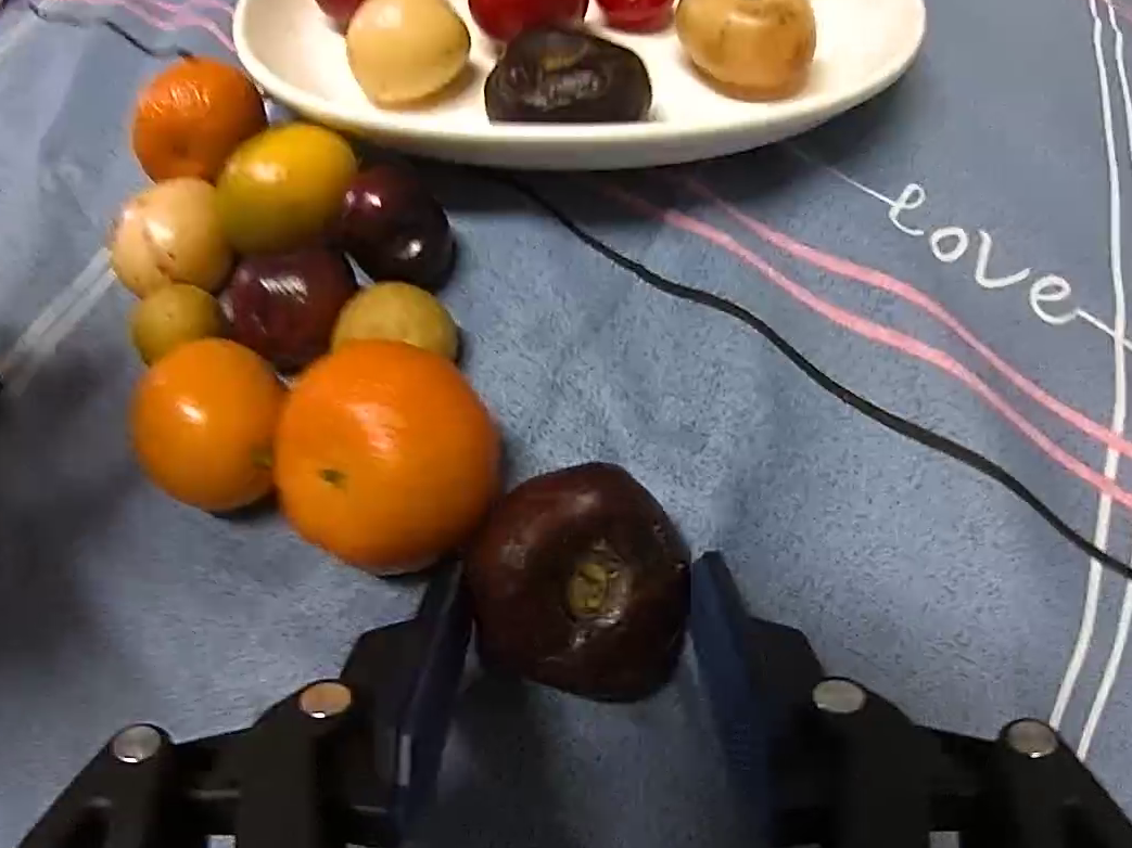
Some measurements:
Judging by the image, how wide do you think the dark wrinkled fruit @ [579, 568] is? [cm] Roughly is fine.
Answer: about 4 cm
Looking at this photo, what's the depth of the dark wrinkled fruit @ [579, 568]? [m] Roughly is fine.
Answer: about 0.11 m
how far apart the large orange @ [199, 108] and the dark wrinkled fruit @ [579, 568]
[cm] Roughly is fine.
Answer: about 17 cm
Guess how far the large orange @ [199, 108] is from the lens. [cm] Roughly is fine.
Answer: about 16 cm
